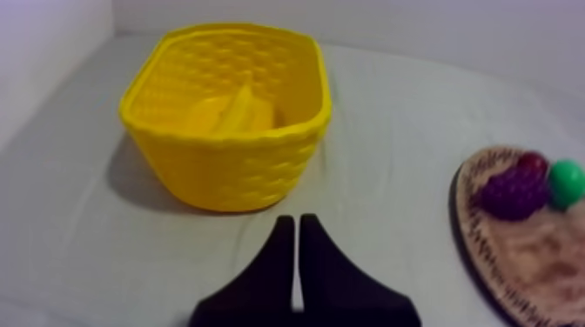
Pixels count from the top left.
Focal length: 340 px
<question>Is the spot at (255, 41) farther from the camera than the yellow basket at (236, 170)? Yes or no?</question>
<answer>yes</answer>
